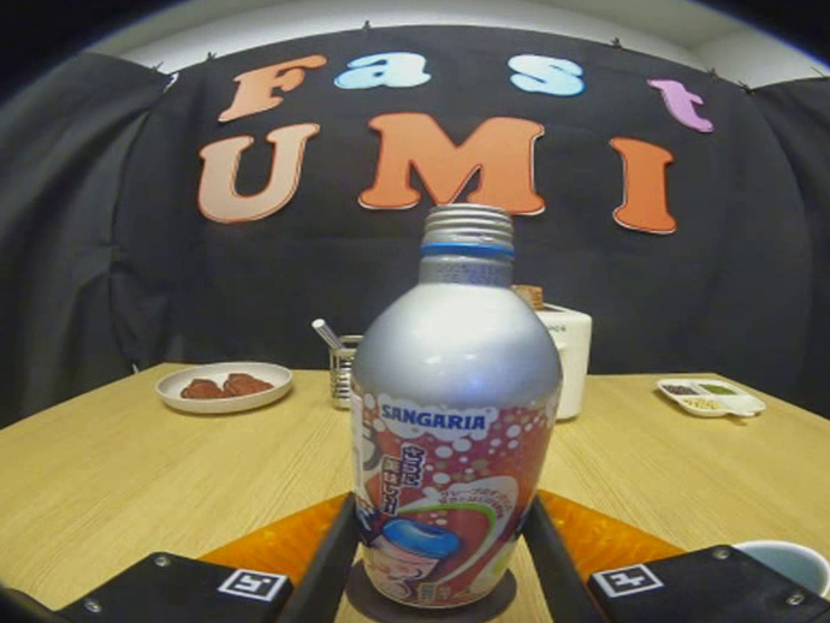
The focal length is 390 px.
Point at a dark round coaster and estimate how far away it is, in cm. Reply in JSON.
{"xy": [378, 607], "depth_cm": 14.9}
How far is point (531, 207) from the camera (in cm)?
65.3
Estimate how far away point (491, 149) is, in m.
0.63
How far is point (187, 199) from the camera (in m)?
0.69
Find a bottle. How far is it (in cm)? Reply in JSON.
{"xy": [458, 371], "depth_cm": 9.6}
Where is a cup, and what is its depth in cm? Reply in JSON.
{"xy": [341, 359], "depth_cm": 48.7}
